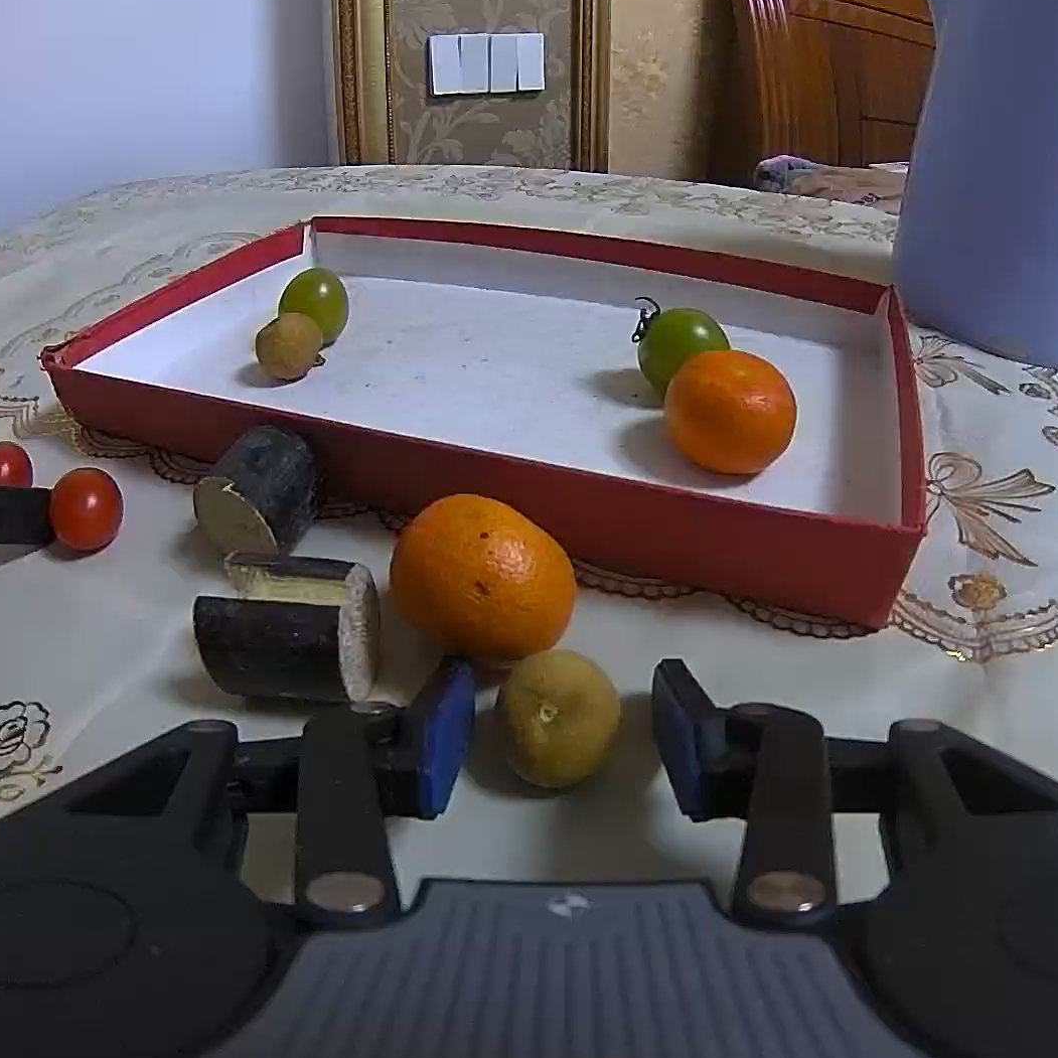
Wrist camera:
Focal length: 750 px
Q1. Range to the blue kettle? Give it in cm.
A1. 31.8

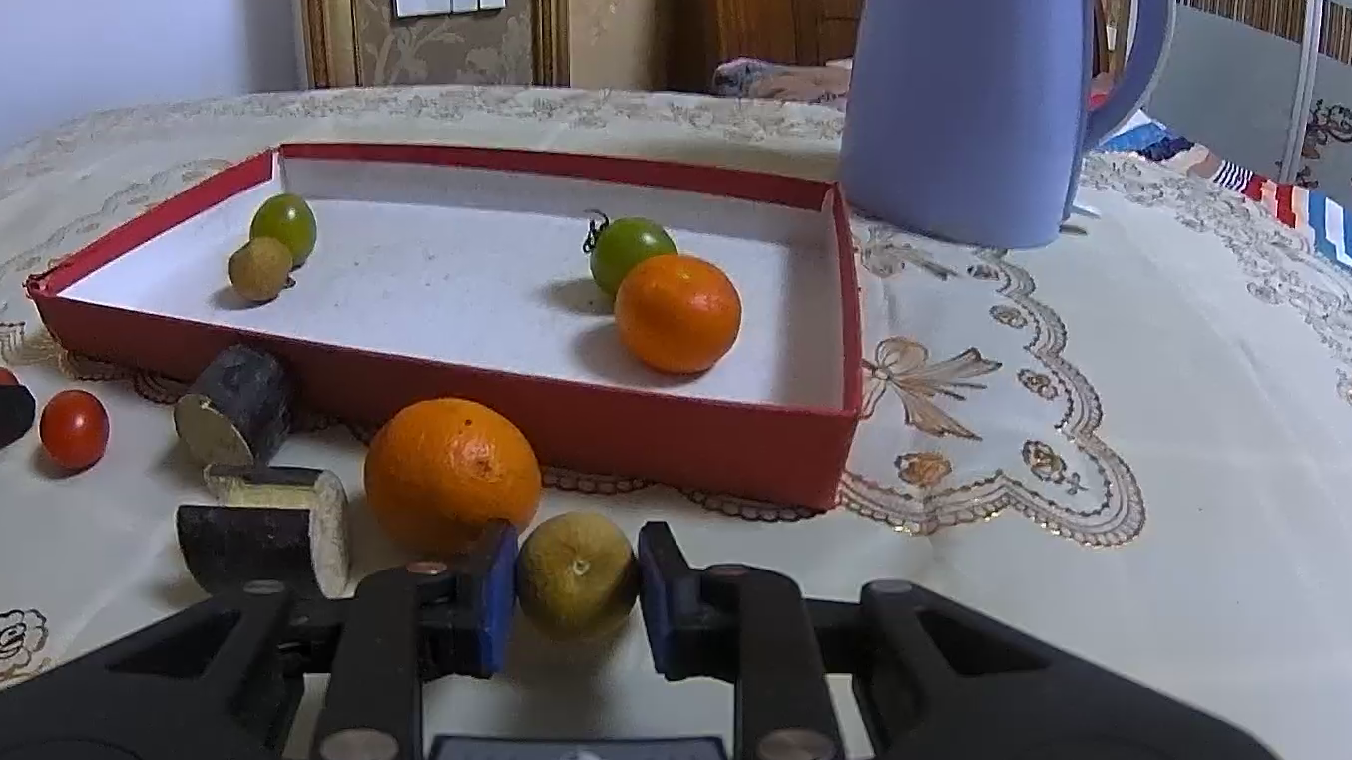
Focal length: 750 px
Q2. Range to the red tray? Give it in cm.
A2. 32.4

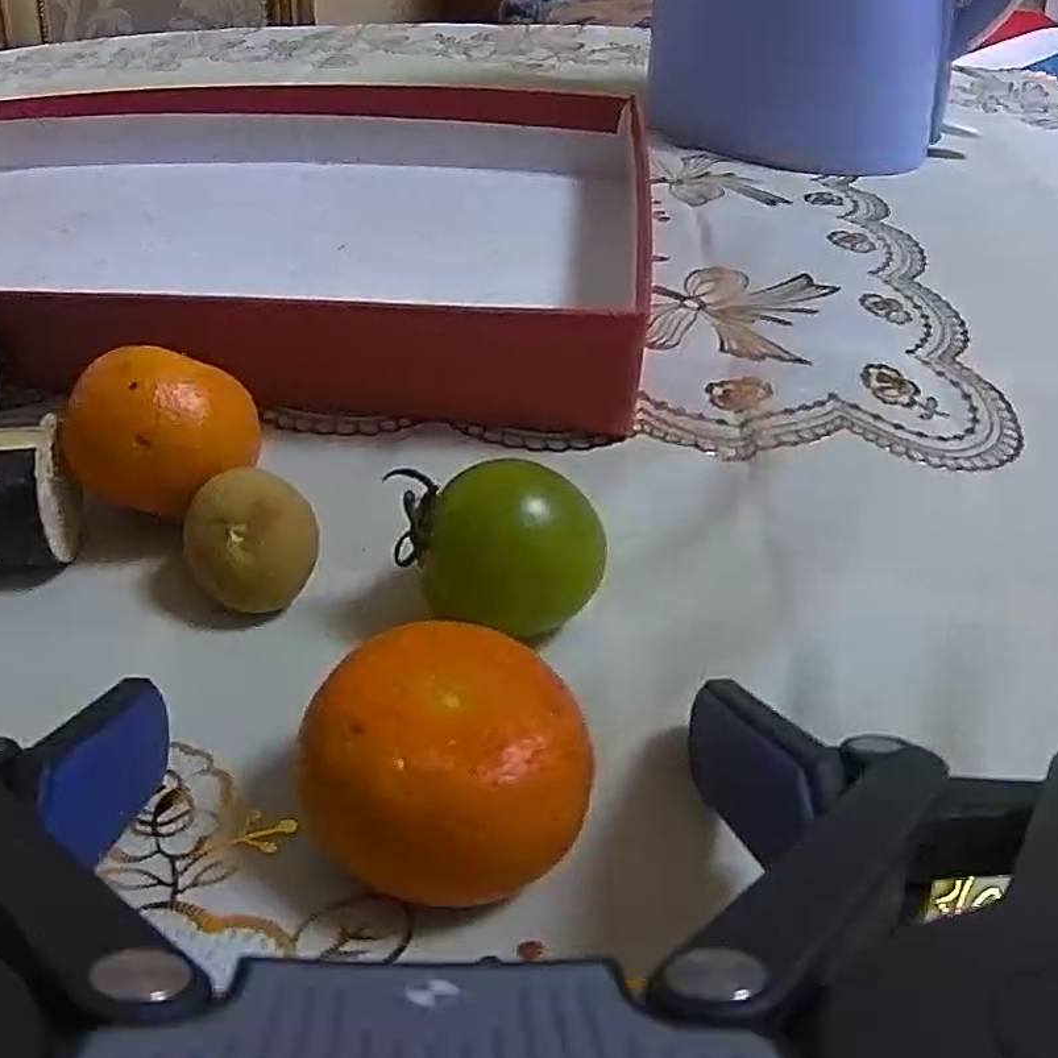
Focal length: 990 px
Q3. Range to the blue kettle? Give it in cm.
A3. 38.0

